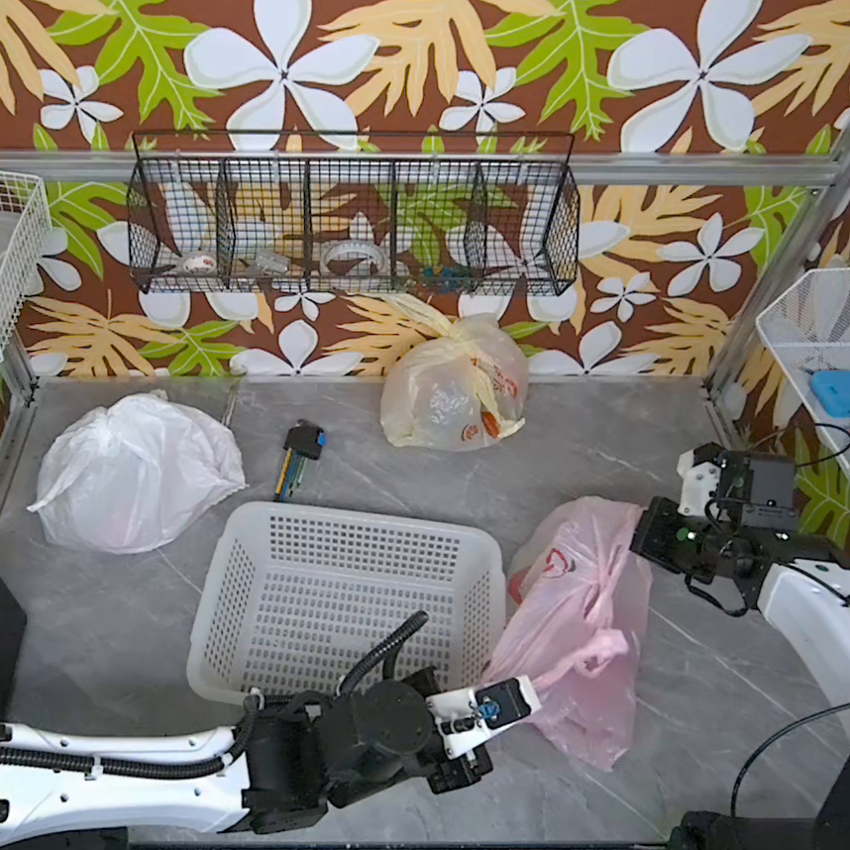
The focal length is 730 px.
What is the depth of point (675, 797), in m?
0.823
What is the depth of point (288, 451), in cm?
111.7
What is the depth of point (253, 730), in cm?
54.8
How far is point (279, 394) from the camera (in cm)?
124.4
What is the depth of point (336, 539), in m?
0.959
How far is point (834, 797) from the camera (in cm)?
46.7
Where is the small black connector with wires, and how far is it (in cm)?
(303, 444), 112.4 cm
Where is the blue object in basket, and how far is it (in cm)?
(844, 392), 84.7 cm
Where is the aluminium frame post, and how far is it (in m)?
(797, 258), 1.048 m
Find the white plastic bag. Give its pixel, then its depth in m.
(172, 467), 0.966 m
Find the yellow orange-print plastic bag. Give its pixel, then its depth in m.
(462, 389), 1.068 m
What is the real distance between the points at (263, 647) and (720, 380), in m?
0.896
